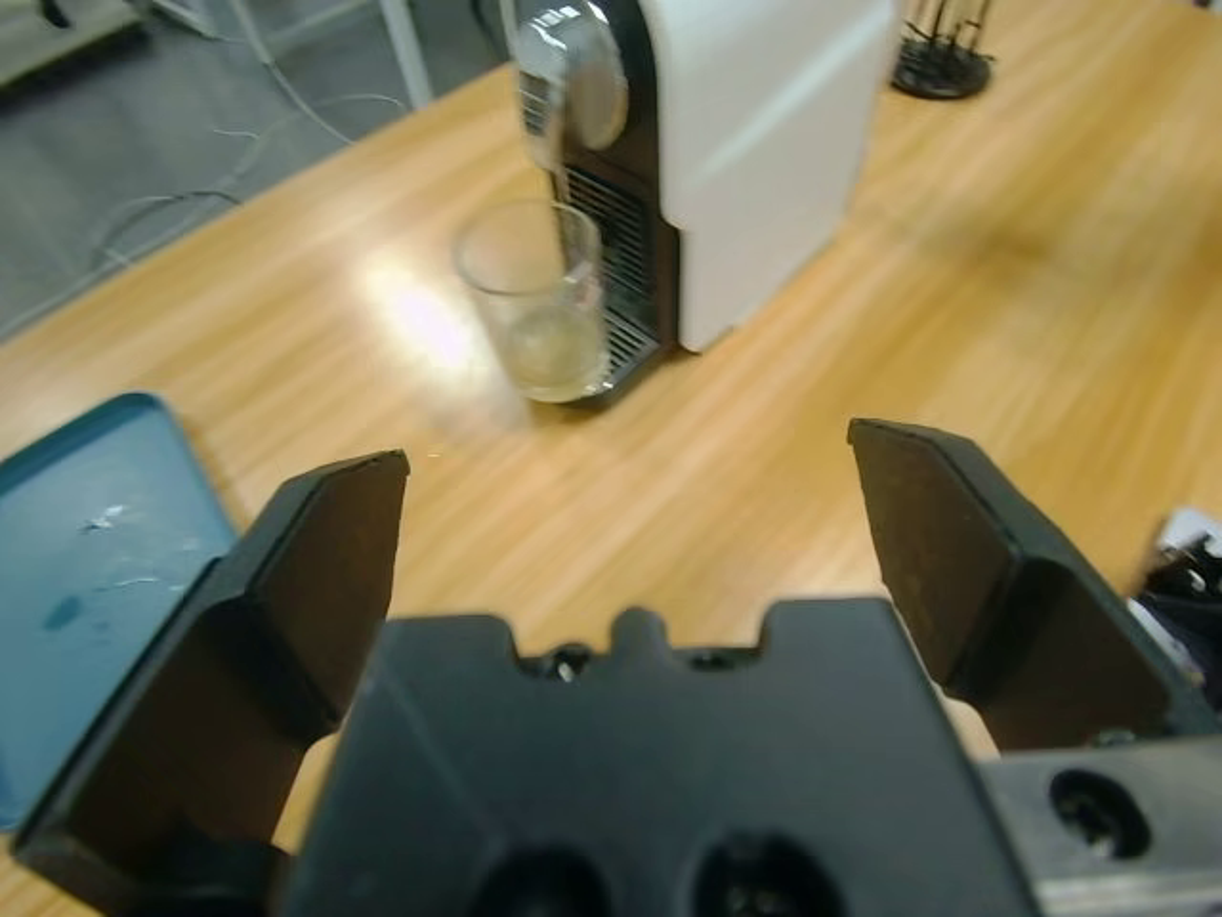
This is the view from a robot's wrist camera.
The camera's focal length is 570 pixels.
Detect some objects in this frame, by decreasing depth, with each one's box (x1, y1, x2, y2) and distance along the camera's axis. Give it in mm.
- black metal rack: [892, 0, 993, 101], 544 mm
- black plastic part: [892, 38, 993, 101], 538 mm
- blue tray: [0, 394, 237, 829], 339 mm
- clear glass cup: [454, 199, 609, 403], 333 mm
- white coffee machine: [504, 0, 899, 394], 269 mm
- black plastic part: [850, 420, 1220, 749], 75 mm
- black plastic part: [13, 453, 409, 917], 61 mm
- black plastic part: [286, 600, 1037, 917], 45 mm

